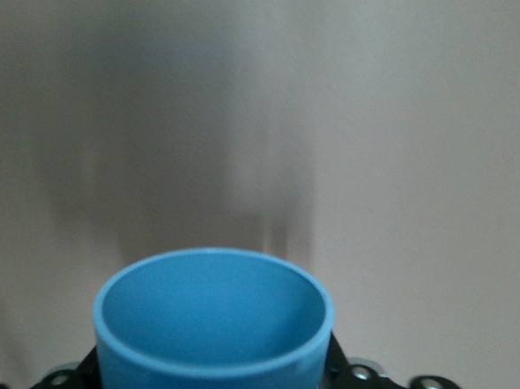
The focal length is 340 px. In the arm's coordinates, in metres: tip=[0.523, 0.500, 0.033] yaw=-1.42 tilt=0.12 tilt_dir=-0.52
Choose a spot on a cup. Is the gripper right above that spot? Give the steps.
Cup: at (213, 335)
Going straight down, the gripper lands at: (221, 336)
Offset right in the image ≈ -0.003 m
Offset up in the image ≈ 0.005 m
Image right, in the arm's axes = (cos(yaw), sin(yaw)) = (cos(-1.42), sin(-1.42)) = (0.150, -0.989)
Image up, in the arm's axes = (-sin(yaw), cos(yaw)) = (0.989, 0.150)
Move = offset right * image right + offset up * image up = -0.003 * (0.150, -0.989) + 0.005 * (0.989, 0.150) = (0.004, 0.004) m
New position = tip + move = (0.523, 0.500) + (0.004, 0.004) = (0.527, 0.504) m
Length of the move = sqrt(0.004^2 + 0.004^2) = 0.006 m
Lined up (within 0.02 m)? 0.006 < 0.02, so yes
